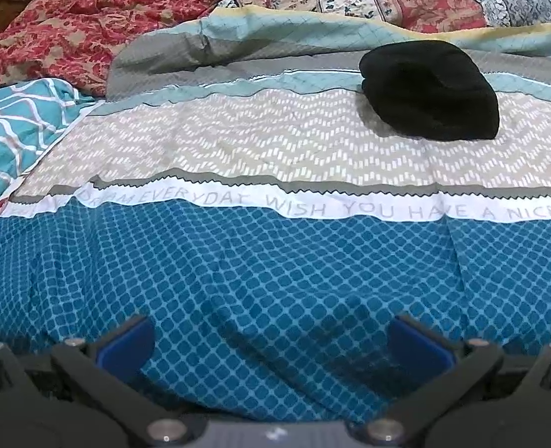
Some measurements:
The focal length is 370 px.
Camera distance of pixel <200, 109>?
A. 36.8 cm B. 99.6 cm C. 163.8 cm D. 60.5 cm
D. 60.5 cm
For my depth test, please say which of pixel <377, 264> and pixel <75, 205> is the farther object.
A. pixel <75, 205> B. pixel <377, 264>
A. pixel <75, 205>
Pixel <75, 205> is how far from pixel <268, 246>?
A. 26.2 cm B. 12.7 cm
A. 26.2 cm
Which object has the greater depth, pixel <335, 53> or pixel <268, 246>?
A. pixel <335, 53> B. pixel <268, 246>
A. pixel <335, 53>
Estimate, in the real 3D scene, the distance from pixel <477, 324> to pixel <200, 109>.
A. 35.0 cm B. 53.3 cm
B. 53.3 cm
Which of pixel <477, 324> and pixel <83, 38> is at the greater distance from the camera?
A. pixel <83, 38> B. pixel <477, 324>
A. pixel <83, 38>
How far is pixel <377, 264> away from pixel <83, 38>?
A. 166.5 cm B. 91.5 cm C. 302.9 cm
B. 91.5 cm
